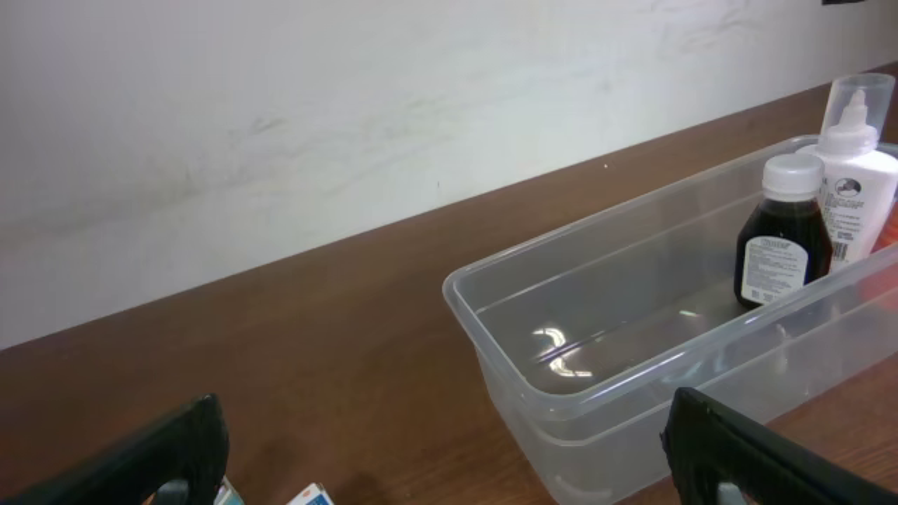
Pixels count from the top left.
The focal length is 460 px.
Turn this photo upside down. Is the gripper then to the right or left of the white spray bottle seen at <859, 187>?

right

Which direction, right or left, do you sweep the white spray bottle seen at <859, 187> to get it farther from the gripper, as the camera sees it?

right

